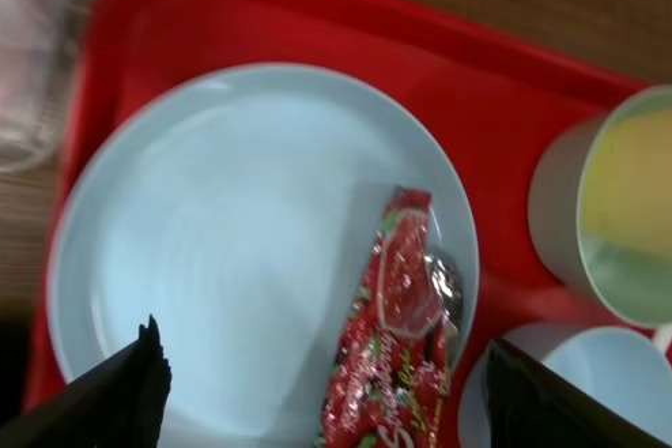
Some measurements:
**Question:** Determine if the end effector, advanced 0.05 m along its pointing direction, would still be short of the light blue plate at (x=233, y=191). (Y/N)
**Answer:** Y.

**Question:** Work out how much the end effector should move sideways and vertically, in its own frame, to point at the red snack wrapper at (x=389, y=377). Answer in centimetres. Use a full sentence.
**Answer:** Move the gripper 3.1 cm to the right and 9.1 cm down.

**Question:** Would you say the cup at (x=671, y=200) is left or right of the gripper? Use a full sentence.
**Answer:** To center on the cup at (x=671, y=200), the arm must translate right.

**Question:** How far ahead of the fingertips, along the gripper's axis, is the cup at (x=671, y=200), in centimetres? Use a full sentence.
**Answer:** The approach-axis offset between the TCP and the cup at (x=671, y=200) is 8.2 cm.

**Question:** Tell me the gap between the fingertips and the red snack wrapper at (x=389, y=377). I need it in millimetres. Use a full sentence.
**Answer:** The gap from the gripper tips to the red snack wrapper at (x=389, y=377) is around 124 mm.

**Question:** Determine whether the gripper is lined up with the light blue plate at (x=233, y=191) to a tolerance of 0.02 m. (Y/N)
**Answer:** N.

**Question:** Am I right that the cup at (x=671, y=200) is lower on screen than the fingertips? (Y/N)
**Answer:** N.

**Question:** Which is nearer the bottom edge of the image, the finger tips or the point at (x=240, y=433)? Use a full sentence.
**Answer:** The point at (x=240, y=433) is closer to the bottom edge than the finger tips.

